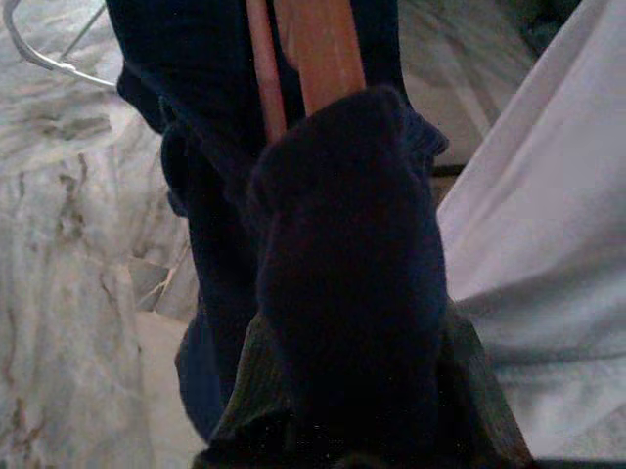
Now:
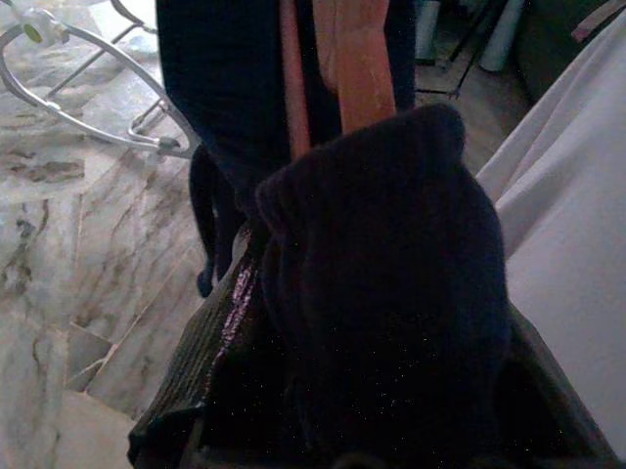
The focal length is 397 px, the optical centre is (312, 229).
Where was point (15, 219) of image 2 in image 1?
[57, 175]
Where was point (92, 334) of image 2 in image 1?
[150, 263]
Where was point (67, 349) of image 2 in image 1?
[130, 278]
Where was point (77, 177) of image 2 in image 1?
[105, 130]
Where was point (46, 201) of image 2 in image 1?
[81, 156]
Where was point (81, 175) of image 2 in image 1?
[108, 128]
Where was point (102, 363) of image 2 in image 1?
[164, 286]
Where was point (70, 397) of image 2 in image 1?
[142, 317]
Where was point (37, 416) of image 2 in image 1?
[117, 335]
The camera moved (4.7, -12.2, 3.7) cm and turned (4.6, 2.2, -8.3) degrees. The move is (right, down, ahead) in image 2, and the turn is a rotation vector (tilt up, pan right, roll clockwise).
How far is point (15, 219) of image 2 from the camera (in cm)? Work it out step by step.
In image 1: (57, 175)
Lens distortion: small
Without the rotation = (57, 175) rotated by (-4.6, -2.2, 8.3) degrees = (46, 168)
Parallax in y = 168 - 219 = -51 px
Pixels from centre = 168 - 229 = -61 px
Depth = (focal length · move down - pixels from centre · move ahead) / parallax = (397 · (-12.2) - (-61) · 3.7) / (-51) = (-4843.4 - (-225.7)) / (-51) = -4617.7 / (-51) = 90.5 cm
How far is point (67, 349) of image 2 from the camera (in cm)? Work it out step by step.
In image 1: (130, 278)
Lens distortion: small
Without the rotation = (130, 278) rotated by (-4.6, -2.2, 8.3) degrees = (101, 283)
Parallax in y = 283 - 349 = -66 px
Pixels from centre = 283 - 229 = 54 px
Depth = (focal length · move down - pixels from centre · move ahead) / parallax = (397 · (-12.2) - 54 · 3.7) / (-66) = (-4843.4 - 199.8) / (-66) = -5043.2 / (-66) = 76.4 cm
